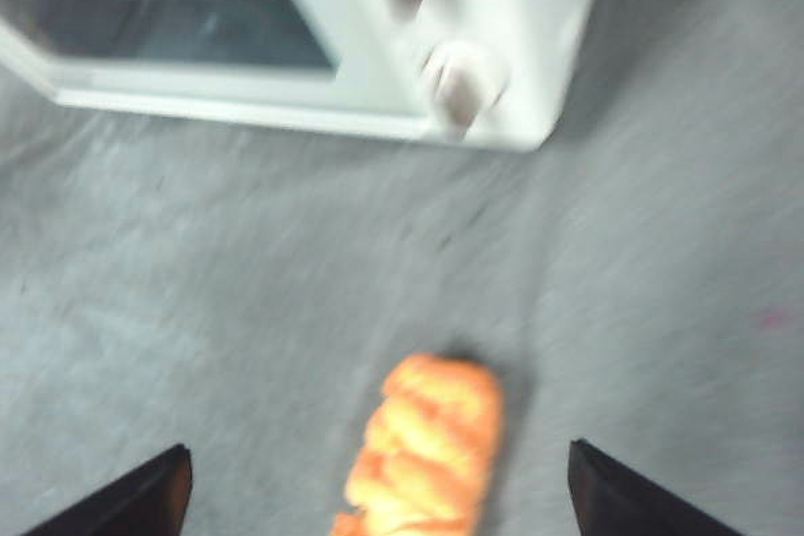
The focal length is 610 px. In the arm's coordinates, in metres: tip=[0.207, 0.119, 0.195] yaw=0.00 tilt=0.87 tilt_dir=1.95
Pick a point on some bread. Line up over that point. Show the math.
Bread: pixel (419, 479)
Spot straight below the gripper: (538, 531)
Gap right in the image ≈ -0.038 m
Gap up in the image ≈ 0.017 m
Image right, in the arm's axes = (cos(yaw), sin(yaw)) = (cos(0.00), sin(0.00)) = (1.000, 0.000)
Image up, in the arm's axes = (-sin(yaw), cos(yaw)) = (0.000, 1.000)
Move = gap right * image right + gap up * image up = -0.038 * (1.000, 0.000) + 0.017 * (0.000, 1.000) = (-0.038, 0.017) m
New position = tip + move = (0.207, 0.119) + (-0.038, 0.017) = (0.169, 0.136) m
Length of the move = sqrt((-0.038)^2 + 0.017^2) = 0.042 m
Already lined up (within 0.02 m)? 0.042 >= 0.02, so no
